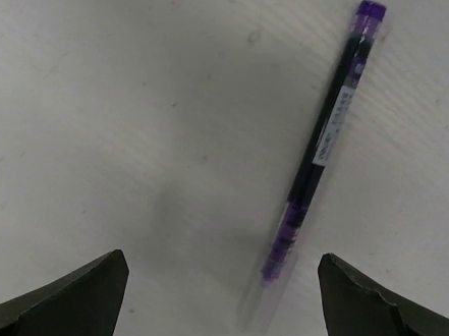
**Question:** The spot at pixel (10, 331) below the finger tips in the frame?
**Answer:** yes

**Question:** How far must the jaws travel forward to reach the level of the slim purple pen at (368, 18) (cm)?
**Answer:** 6.1

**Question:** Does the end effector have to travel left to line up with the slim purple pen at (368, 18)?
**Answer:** no

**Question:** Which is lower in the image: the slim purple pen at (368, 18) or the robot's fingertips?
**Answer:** the robot's fingertips

